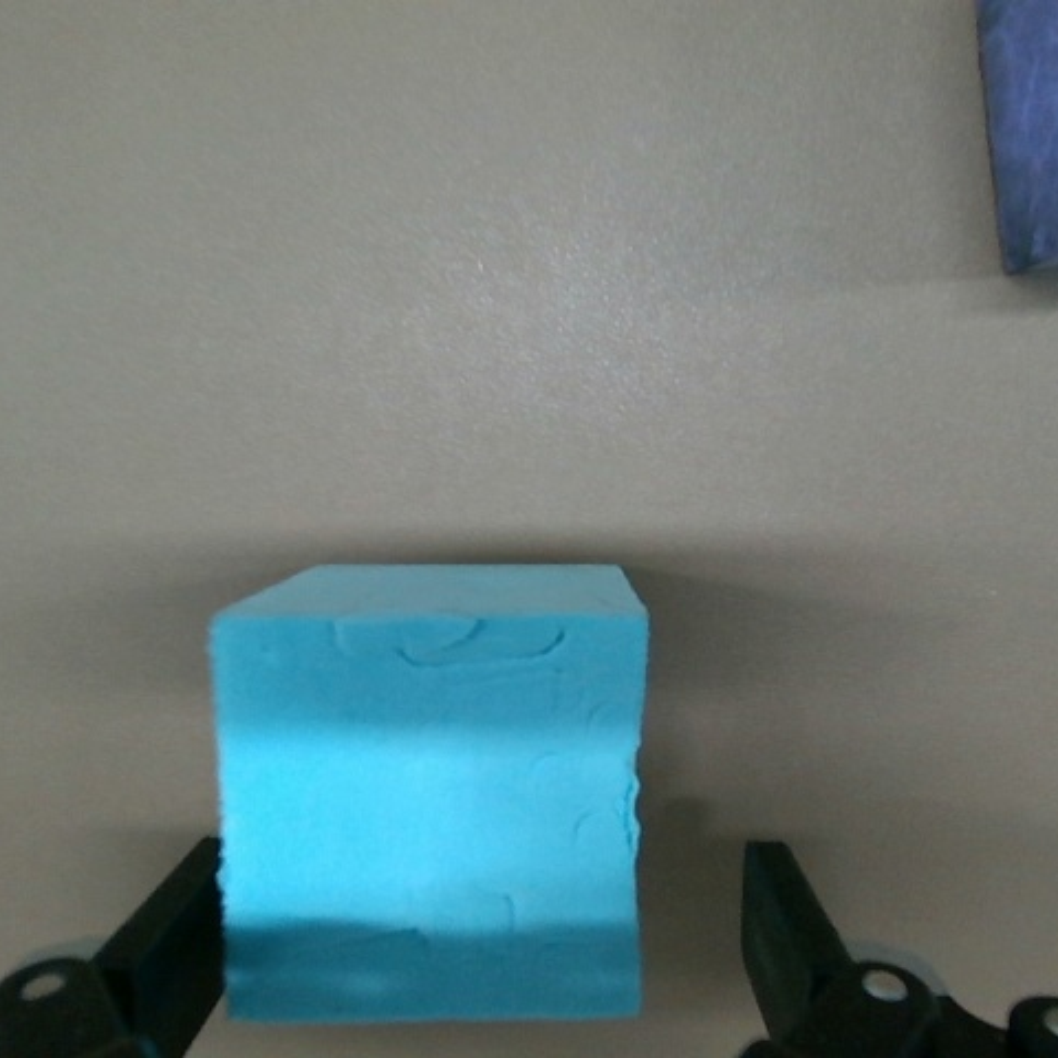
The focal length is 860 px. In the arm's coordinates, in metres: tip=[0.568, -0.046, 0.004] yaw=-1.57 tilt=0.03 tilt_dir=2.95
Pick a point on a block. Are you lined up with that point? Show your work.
Block: at (428, 726)
Going straight down, the gripper lands at: (497, 861)
Error right in the picture: about -0.005 m
Error up in the picture: about 0.043 m
Picture right, in the arm's axes = (cos(yaw), sin(yaw)) = (cos(-1.57), sin(-1.57)) = (0.001, -1.000)
Picture up, in the arm's axes = (-sin(yaw), cos(yaw)) = (1.000, 0.001)
Move = error right * picture right + error up * picture up = -0.005 * (0.001, -1.000) + 0.043 * (1.000, 0.001) = (0.043, 0.005) m
Goal = tip + move = (0.568, -0.046) + (0.043, 0.005) = (0.611, -0.041) m
Distance to move = sqrt(0.043^2 + 0.005^2) = 0.043 m
Lined up (within 0.02 m)? 0.043 >= 0.02, so no
